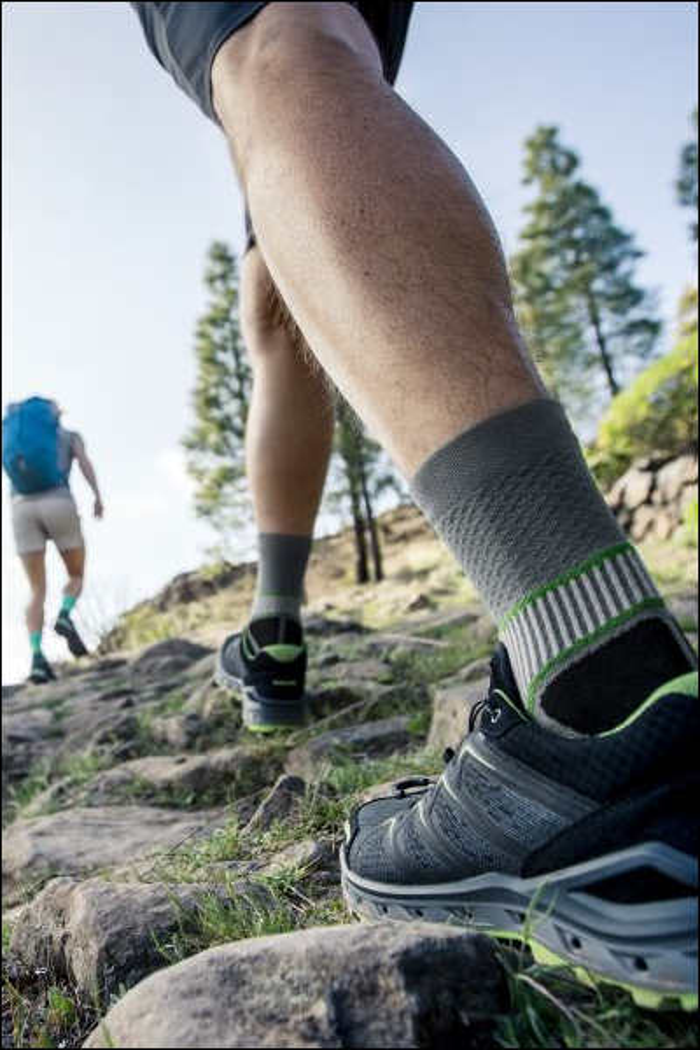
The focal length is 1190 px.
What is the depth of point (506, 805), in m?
0.627
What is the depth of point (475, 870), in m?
0.636
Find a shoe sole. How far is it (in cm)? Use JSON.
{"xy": [566, 919], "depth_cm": 57.6}
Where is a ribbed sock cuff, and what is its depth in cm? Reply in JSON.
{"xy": [574, 616], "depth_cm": 61.0}
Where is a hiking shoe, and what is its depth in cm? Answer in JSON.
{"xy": [266, 674], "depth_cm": 134.8}
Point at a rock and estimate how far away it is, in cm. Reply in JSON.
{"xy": [319, 993], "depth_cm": 53.7}
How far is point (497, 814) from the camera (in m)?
0.631
